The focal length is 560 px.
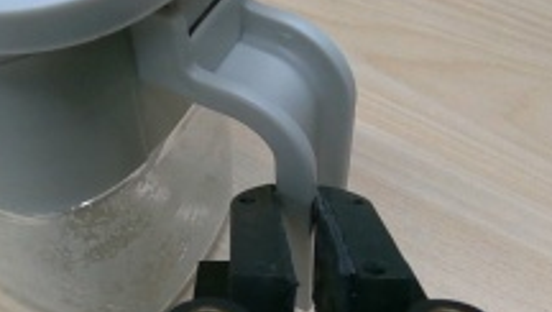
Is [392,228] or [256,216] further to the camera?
[392,228]

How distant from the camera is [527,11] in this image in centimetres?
25.3

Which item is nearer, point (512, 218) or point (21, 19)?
point (21, 19)

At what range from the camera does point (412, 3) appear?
0.254 meters

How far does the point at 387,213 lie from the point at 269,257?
109mm

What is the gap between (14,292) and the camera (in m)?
0.157

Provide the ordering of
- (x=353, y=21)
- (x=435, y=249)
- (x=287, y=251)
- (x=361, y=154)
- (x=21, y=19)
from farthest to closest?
(x=353, y=21), (x=361, y=154), (x=435, y=249), (x=287, y=251), (x=21, y=19)

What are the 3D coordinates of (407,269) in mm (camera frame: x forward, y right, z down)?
(78, 18, 16)

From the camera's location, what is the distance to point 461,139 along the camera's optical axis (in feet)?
0.677

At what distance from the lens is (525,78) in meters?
0.227

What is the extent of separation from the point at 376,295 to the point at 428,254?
107 millimetres

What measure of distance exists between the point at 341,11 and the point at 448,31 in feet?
0.151

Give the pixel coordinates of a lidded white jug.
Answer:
(14,57)

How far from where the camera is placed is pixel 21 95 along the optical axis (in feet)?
0.301

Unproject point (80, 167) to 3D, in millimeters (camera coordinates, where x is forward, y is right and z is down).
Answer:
(113, -41, 2)

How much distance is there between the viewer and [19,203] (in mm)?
116

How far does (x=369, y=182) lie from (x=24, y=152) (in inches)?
4.70

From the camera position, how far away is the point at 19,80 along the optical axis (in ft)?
0.267
